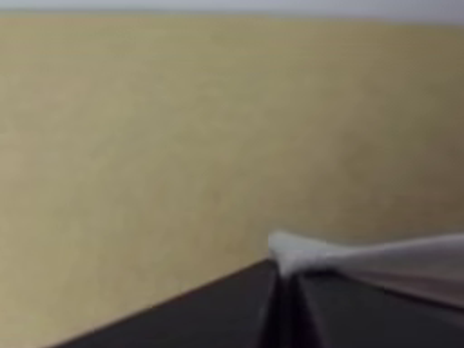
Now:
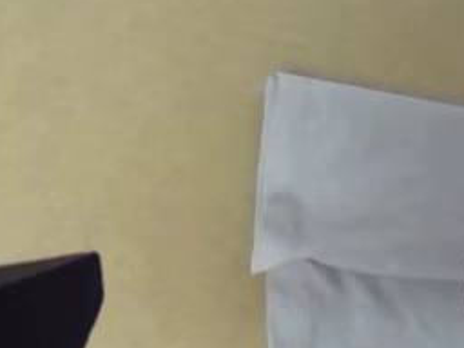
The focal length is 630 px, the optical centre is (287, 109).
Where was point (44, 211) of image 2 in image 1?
out of view
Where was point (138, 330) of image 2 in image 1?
out of view
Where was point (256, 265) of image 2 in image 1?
out of view
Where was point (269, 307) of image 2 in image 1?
out of view
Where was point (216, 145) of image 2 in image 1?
out of view
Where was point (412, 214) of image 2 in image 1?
out of view
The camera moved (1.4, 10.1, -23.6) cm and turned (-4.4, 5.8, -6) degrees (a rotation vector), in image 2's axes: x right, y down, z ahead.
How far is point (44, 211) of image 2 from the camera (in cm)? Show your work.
Match in image 1: out of view, so can't triangulate
Depth by eye ~ 29.9 cm
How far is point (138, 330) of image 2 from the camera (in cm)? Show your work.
Match in image 1: out of view, so can't triangulate
Depth by eye ~ 27.5 cm
